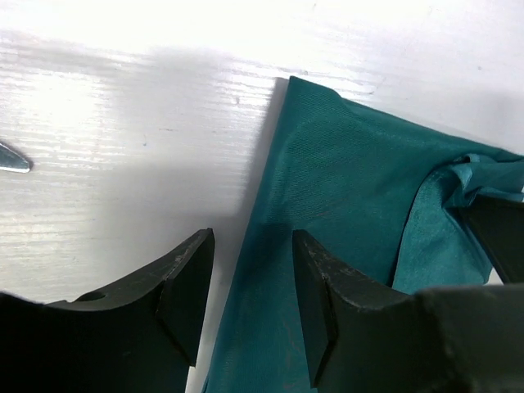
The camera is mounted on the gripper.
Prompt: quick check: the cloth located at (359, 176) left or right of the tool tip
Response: right

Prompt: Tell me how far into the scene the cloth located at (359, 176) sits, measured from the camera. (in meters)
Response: roughly 0.165 m

